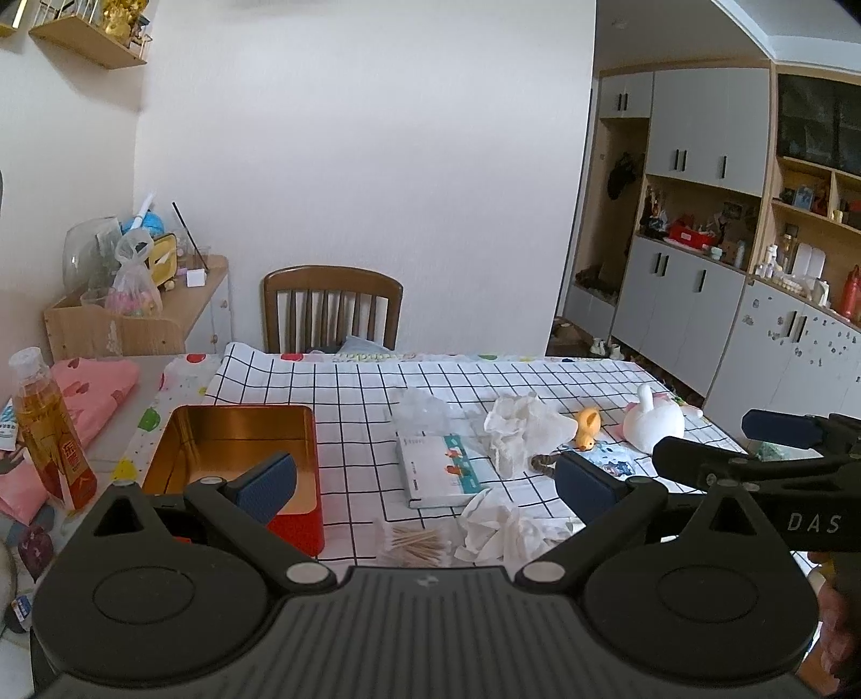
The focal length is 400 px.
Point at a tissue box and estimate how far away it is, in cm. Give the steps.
Pixel: (440, 476)
Endpoints: (403, 473), (473, 469)
Apparent size = √((473 − 403)² + (473 − 469)²) = 70 px
True size ≈ 8.6 cm
Depth = focal length × true size / apparent size = 400 × 8.6 / 70 = 49.1 cm
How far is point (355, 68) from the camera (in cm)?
105.4
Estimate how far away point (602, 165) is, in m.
2.943
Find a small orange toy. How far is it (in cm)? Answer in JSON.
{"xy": [587, 418], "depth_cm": 61.1}
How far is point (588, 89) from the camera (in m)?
1.280
